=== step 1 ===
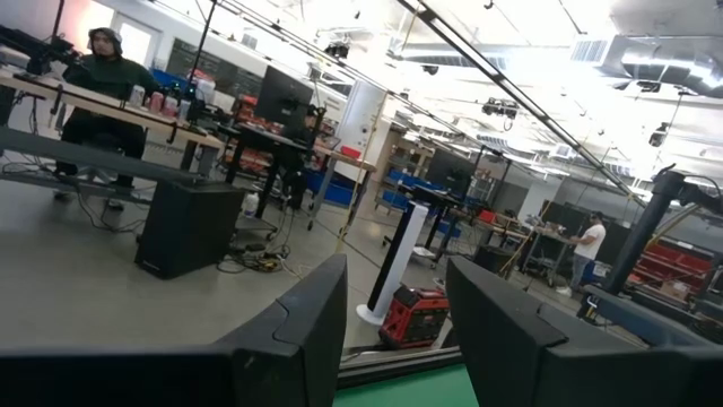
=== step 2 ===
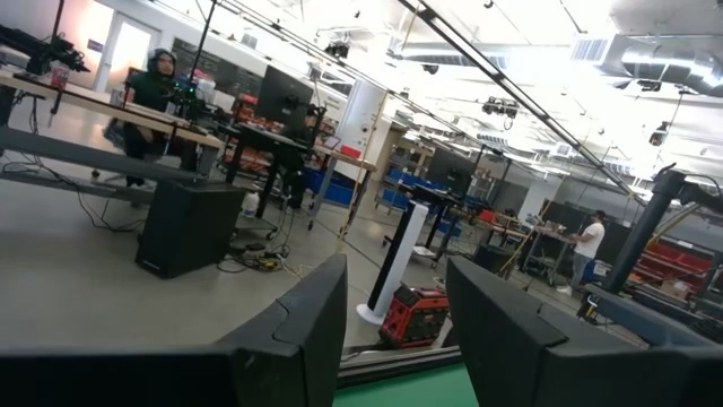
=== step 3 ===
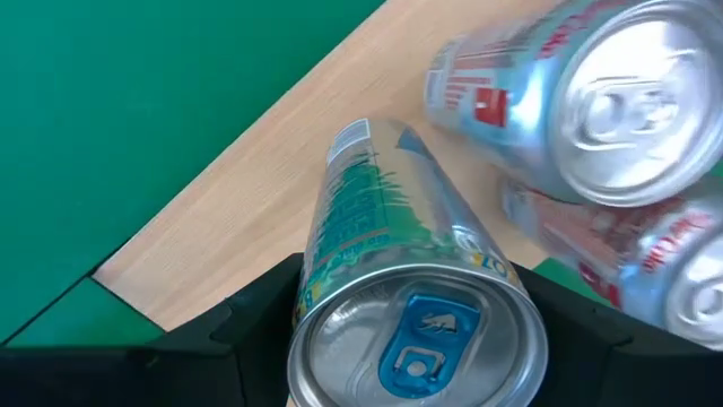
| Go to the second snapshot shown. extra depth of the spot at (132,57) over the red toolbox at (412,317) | 178 cm |
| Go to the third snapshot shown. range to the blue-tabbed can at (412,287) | 7 cm |
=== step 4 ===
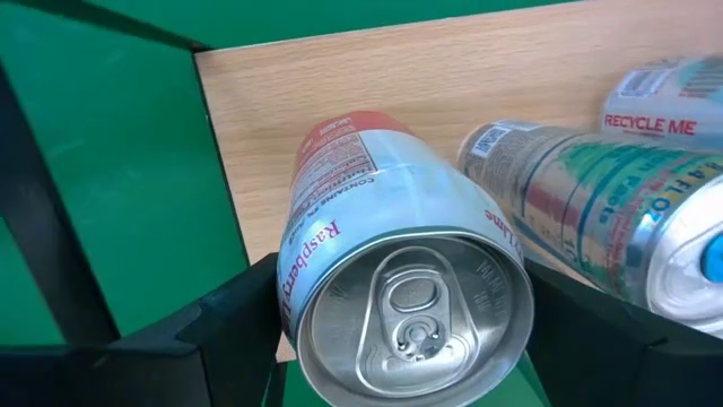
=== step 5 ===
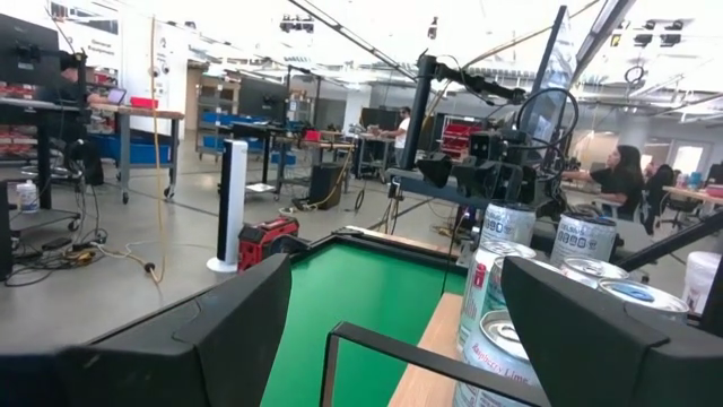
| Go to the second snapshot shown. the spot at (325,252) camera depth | 319 cm |
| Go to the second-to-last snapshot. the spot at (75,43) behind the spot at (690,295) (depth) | 11 cm |
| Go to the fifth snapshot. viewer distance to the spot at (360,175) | 464 cm |
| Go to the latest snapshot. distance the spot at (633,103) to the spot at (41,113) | 521 cm |
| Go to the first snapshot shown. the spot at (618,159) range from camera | 454 cm |
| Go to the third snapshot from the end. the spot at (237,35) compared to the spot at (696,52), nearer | the spot at (696,52) |
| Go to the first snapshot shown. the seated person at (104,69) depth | 219 cm |
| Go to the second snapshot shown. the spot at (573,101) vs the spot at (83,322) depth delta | 282 cm |
